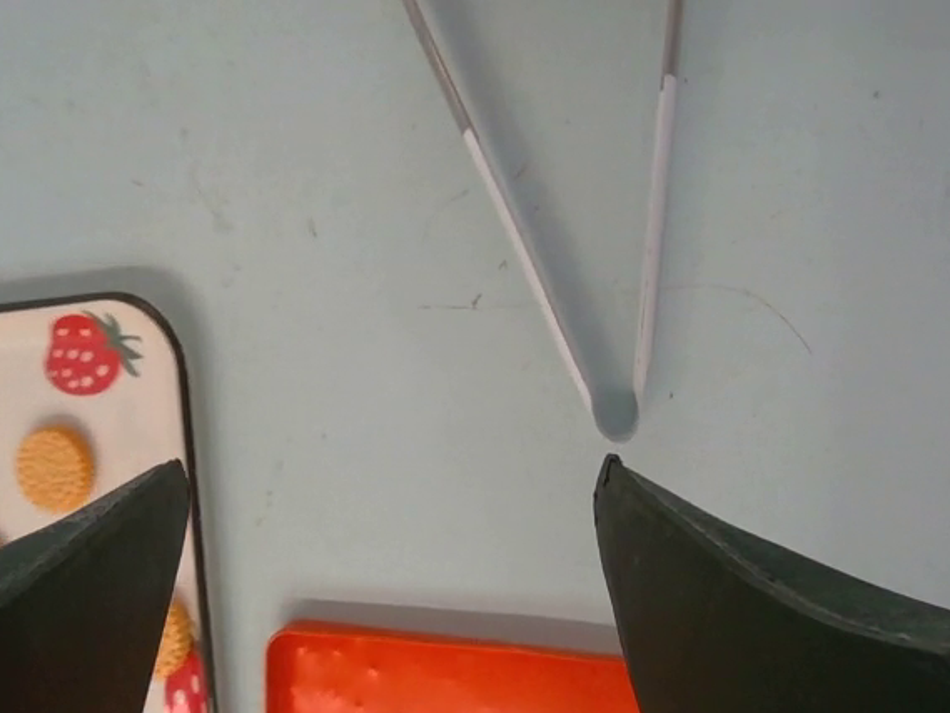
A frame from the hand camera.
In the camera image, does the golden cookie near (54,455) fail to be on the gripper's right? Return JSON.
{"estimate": "yes"}
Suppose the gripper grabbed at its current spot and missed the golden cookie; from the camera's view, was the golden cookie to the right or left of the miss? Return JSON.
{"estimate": "left"}
